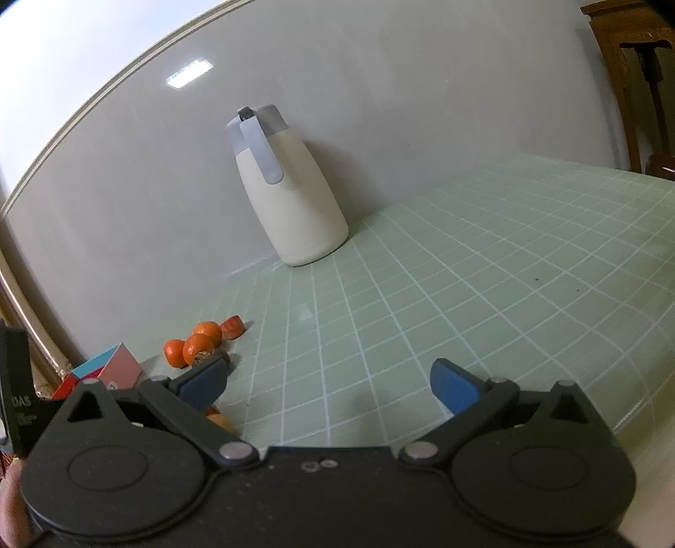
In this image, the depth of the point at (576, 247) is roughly 222 mm.
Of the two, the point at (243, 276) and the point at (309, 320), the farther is the point at (243, 276).
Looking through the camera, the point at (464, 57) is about 481 mm away.
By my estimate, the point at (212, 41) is 452 mm from the camera.
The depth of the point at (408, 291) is 304 mm.
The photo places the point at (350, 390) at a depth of 221 mm.
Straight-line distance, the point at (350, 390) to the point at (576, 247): 239 mm.
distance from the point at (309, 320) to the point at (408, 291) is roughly 112 mm
